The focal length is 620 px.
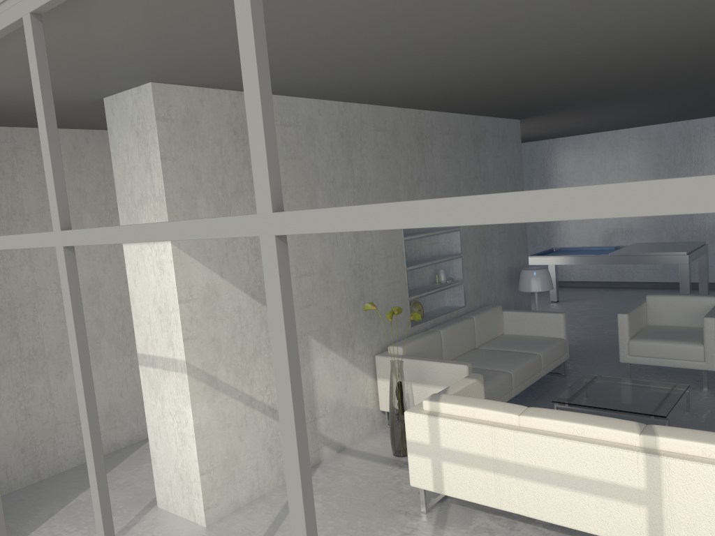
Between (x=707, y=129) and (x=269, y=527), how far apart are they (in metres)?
8.42

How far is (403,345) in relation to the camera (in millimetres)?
4716

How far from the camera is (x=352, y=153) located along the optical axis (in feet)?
15.1

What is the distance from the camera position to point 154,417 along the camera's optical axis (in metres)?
3.73

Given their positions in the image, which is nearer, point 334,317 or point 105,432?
point 334,317

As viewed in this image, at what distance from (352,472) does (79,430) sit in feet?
6.98

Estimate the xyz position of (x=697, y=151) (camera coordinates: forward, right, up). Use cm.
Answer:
(896, 493, 168)

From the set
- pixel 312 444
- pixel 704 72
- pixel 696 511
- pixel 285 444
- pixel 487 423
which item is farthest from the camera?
pixel 704 72

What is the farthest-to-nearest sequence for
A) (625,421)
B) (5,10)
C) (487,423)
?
(487,423) → (625,421) → (5,10)

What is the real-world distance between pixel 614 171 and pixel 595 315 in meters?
2.83

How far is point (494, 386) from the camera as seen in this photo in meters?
4.51

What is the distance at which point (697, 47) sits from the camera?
145 inches

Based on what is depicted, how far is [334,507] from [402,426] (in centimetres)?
80

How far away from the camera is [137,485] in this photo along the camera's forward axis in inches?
165

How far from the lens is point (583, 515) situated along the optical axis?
287cm

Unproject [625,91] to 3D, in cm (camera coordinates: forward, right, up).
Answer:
(535, 232, 152)

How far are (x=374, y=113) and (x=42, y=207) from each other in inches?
100.0

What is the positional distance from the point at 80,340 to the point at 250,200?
1.96 metres

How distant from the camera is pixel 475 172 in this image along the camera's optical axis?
6058mm

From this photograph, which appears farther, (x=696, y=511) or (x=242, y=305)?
(x=242, y=305)

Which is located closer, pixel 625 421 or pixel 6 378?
pixel 625 421

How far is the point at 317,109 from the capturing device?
429cm

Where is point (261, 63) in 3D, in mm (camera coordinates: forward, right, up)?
(1307, -203, 431)
